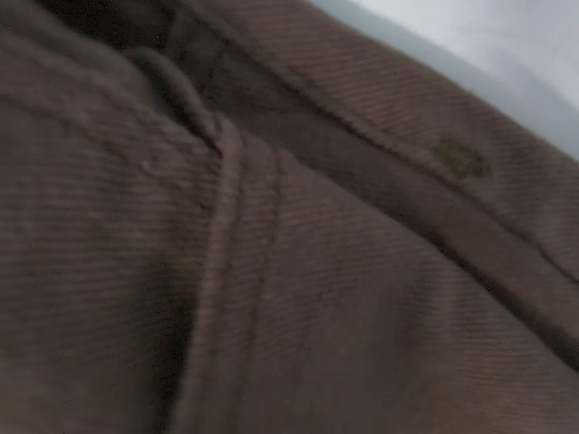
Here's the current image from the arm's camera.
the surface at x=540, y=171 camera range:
9.0 cm
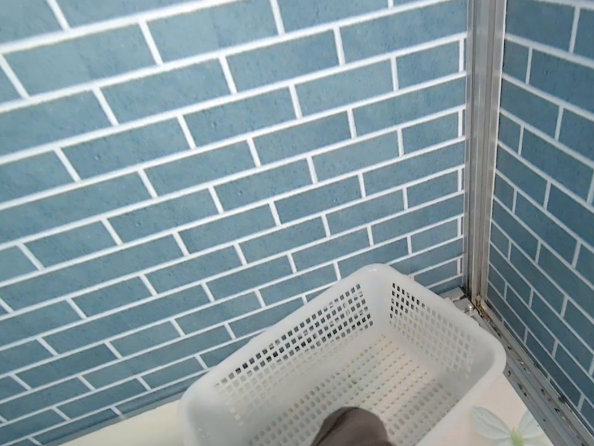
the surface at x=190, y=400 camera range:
48.9 cm
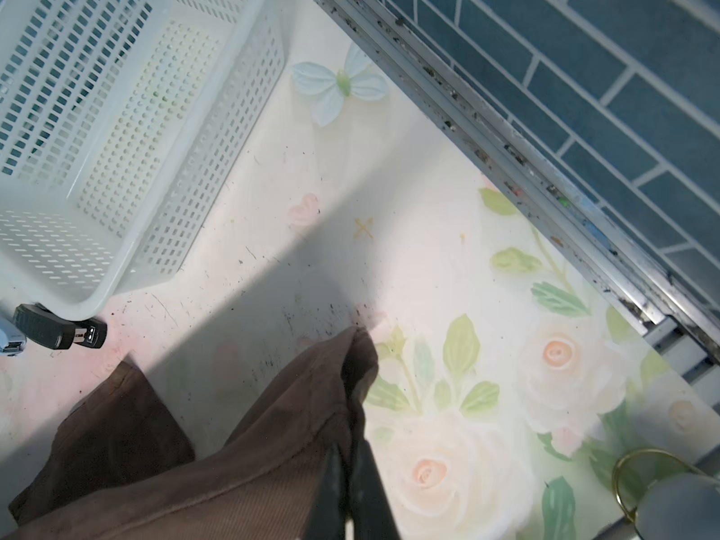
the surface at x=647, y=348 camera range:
26.3 cm
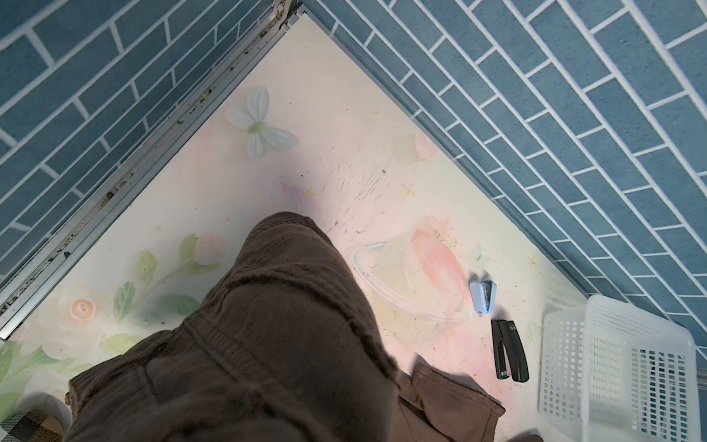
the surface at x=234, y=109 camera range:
46.3 cm
